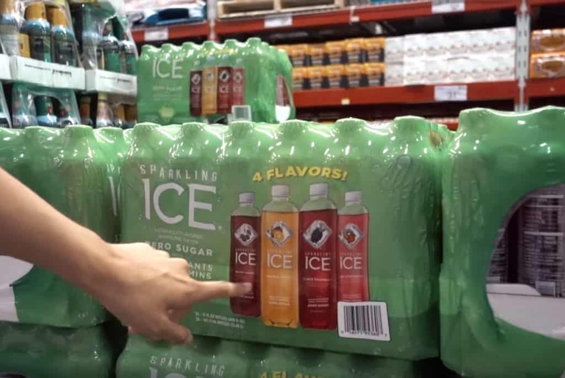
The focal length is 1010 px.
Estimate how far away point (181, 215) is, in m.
1.357
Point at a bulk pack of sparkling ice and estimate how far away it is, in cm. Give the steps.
Pixel: (299, 228)
Opposite edges: (123, 173), (437, 270)
Span in the image = sqrt((437 - 123)^2 + (270 - 173)^2) = 329 px
True span: about 42.0 cm
Distance = focal length * true span / span in the image = 1010 * 42.0 / 329 = 128.9 cm
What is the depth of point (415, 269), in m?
1.249
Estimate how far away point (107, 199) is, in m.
1.442
